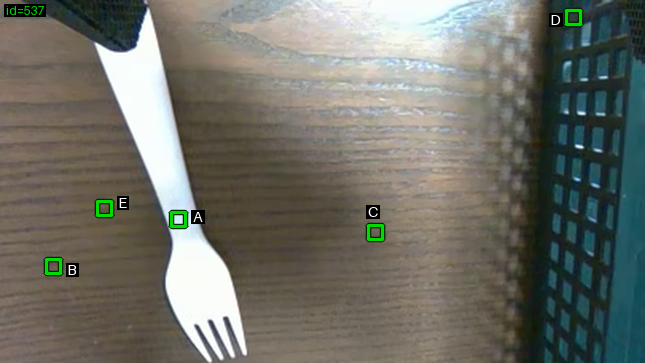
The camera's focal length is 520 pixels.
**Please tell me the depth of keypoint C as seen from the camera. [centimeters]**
Approximately 22.3 cm.

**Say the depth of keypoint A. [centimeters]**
About 21.9 cm from the camera.

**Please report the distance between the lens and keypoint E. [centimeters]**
The camera is 21.9 cm from keypoint E.

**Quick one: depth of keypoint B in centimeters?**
Maybe 22.3 cm.

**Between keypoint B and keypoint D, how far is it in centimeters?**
I get 22.7 cm.

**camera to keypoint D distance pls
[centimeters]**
Close to 18.5 cm.

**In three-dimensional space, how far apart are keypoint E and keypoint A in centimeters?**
The distance is about 2.9 cm.

